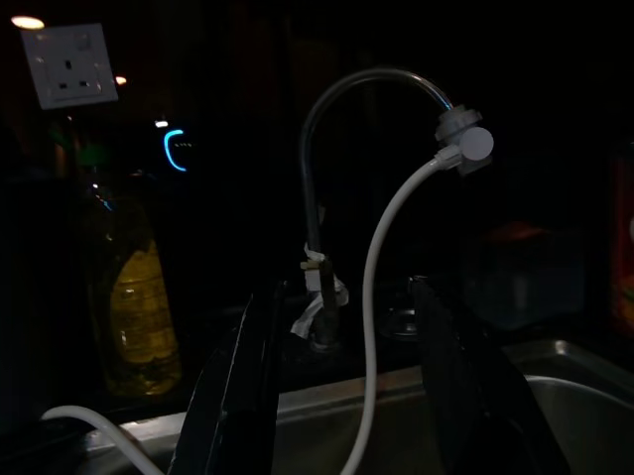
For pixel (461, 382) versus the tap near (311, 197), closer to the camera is pixel (461, 382).
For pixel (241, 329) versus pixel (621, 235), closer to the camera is pixel (241, 329).
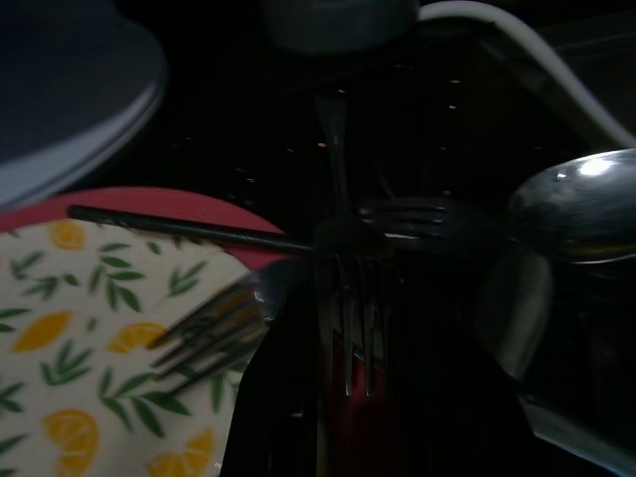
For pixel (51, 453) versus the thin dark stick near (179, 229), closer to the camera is pixel (51, 453).
